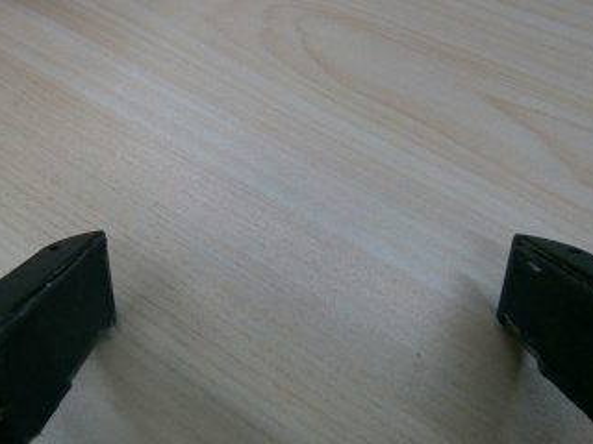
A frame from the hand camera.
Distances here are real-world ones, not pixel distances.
Tell me how far it is between pixel (160, 87) and pixel (62, 165). 4.1 cm
Q: distance between pixel (314, 250) and pixel (308, 406)? 3.9 cm
Tell me the distance from the camera to pixel (160, 87). 13.3 cm
